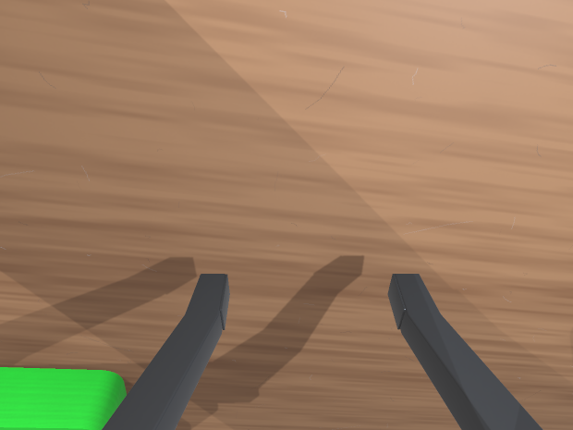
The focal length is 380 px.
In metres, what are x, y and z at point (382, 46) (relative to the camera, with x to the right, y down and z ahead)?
(0.030, -0.052, 0.118)

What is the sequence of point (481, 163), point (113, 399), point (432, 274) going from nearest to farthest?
1. point (481, 163)
2. point (432, 274)
3. point (113, 399)

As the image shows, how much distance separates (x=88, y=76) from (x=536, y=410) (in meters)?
0.315

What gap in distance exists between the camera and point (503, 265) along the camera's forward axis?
175 millimetres

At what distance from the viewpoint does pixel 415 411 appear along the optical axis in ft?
0.811

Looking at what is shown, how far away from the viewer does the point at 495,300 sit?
18.8cm

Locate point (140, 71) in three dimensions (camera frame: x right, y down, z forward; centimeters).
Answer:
(-4.5, -4.5, 11.9)

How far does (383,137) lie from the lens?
0.136 metres

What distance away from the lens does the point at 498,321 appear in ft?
0.649

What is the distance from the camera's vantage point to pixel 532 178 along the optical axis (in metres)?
0.148

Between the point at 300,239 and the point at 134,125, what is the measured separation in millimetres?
77

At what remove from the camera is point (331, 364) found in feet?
0.701

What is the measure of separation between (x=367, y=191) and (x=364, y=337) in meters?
0.090

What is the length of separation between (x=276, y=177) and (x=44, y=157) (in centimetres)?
8.2

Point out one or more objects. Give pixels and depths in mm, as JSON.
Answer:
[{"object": "tray", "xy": [53, 401], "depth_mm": 191}]

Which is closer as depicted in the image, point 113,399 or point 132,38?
point 132,38

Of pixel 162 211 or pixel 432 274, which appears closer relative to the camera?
pixel 162 211

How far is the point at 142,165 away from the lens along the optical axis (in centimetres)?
13.8
